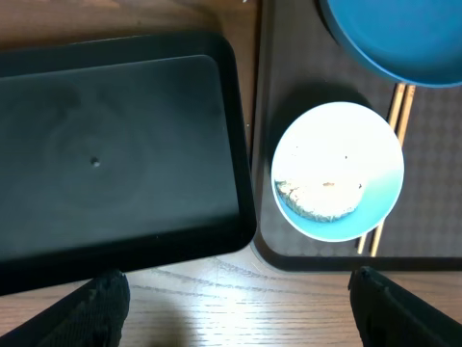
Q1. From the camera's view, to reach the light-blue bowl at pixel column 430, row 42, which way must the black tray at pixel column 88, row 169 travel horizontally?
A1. Right

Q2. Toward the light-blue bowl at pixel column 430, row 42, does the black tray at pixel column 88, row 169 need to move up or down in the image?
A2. Up

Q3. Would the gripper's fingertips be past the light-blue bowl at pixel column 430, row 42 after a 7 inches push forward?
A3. Nope

